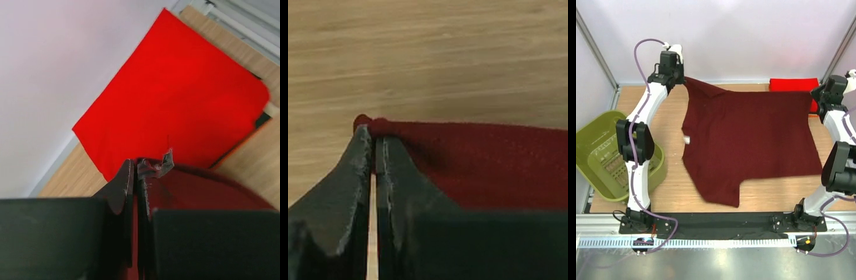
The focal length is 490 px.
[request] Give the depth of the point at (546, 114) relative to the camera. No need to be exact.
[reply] Seen from the camera, the point at (546, 114) lies at a depth of 35 cm.
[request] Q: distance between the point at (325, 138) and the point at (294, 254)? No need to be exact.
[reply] The segment joining the point at (325, 138) and the point at (294, 254) has a length of 31 cm.
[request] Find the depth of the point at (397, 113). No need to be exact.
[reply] The point at (397, 113) appears at a camera distance of 34 cm.
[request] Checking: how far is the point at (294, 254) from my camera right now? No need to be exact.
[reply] The distance from the camera to the point at (294, 254) is 4 cm.
